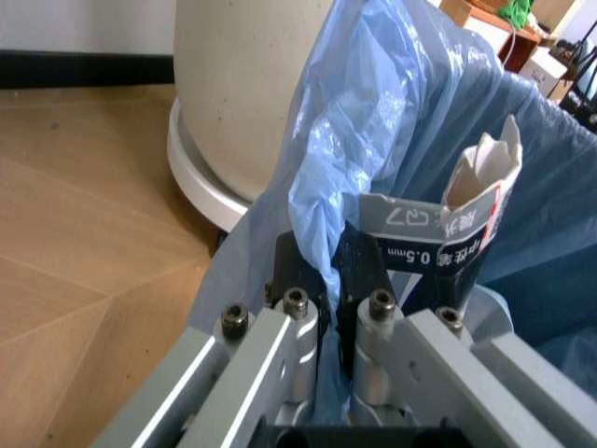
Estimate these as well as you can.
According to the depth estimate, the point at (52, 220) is 0.50 metres from the camera.
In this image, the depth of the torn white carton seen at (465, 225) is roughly 0.10 metres.
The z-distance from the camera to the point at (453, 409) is 0.06 metres.
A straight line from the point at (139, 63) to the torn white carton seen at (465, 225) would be 0.84 metres long.
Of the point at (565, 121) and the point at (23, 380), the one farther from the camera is the point at (23, 380).
